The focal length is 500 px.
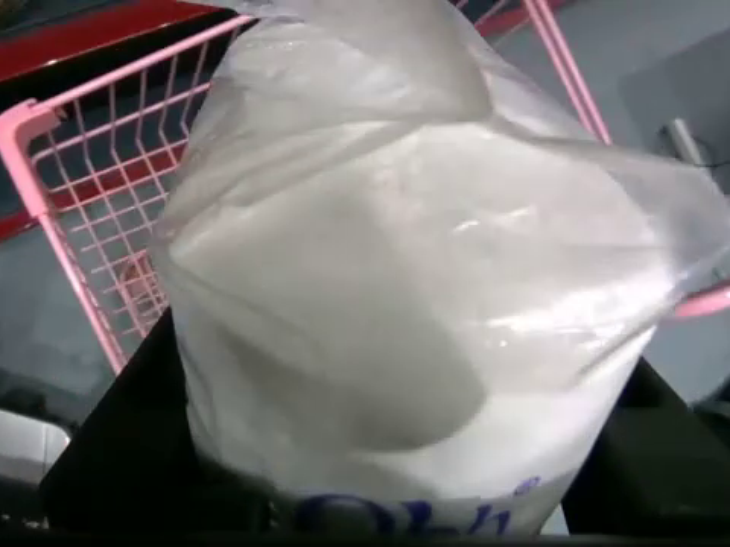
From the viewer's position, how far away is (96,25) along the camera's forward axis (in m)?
0.603

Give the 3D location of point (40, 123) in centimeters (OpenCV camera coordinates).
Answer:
(-23.7, -10.9, 35.2)

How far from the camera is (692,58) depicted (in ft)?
4.957

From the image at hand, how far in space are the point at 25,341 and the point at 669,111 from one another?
1705 millimetres

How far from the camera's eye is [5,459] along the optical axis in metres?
0.712

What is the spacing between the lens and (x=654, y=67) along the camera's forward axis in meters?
1.464

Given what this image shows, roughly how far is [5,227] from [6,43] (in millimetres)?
457

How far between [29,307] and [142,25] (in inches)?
24.23

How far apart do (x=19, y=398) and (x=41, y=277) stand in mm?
236

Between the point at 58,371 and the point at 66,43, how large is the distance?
2.100 feet

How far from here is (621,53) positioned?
1.428 meters

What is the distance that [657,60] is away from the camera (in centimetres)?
146.9

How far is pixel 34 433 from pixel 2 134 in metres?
0.568

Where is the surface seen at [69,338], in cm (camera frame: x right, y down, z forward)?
(-58.7, 12.9, 96.0)

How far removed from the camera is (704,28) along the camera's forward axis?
1.533 m

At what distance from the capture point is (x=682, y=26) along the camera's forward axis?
150.4 centimetres

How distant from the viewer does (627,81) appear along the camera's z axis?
4.688 ft

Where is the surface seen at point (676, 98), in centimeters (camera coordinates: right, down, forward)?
(87.1, -49.5, 148.4)
